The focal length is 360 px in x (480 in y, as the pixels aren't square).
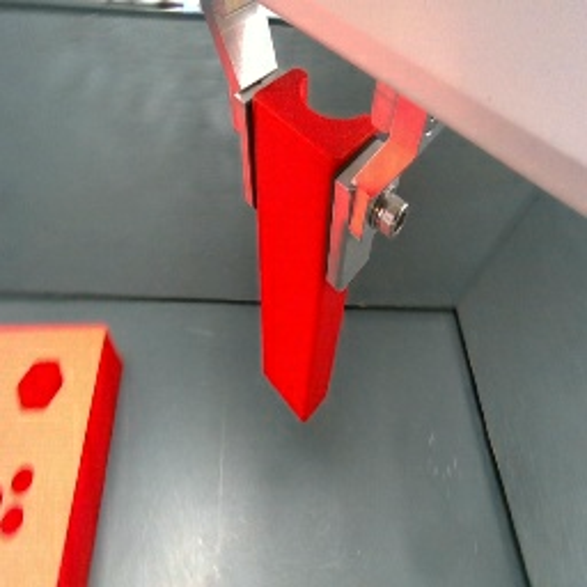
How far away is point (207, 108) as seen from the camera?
35.0 cm

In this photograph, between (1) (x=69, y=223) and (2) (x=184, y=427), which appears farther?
(1) (x=69, y=223)

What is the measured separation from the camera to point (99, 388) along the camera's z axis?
0.300 m

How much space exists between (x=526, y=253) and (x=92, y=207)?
1.458 feet

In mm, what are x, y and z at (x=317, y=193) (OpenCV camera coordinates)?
(11, -26, 124)

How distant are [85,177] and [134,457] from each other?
0.212m

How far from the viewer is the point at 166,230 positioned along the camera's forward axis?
369mm

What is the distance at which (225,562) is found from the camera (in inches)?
11.16

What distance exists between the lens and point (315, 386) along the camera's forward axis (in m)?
0.213

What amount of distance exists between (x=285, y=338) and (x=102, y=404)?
0.650 feet

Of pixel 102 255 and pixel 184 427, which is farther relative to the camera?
pixel 102 255

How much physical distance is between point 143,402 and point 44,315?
137 mm

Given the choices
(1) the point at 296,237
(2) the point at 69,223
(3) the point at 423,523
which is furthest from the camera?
(2) the point at 69,223

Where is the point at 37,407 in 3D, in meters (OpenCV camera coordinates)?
(-0.196, 0.067, 0.280)

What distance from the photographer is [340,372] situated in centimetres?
36.3

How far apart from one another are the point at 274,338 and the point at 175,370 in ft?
0.609

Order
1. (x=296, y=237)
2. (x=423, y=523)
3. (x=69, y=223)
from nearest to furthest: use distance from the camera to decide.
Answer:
(x=296, y=237) < (x=423, y=523) < (x=69, y=223)

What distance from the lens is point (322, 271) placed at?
0.477 ft

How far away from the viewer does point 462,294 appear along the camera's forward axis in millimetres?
395

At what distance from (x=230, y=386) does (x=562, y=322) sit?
1.022 feet

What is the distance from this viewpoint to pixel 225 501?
0.997ft

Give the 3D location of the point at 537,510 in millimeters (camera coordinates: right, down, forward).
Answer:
(206, 134, 291)

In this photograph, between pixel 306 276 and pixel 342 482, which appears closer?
pixel 306 276
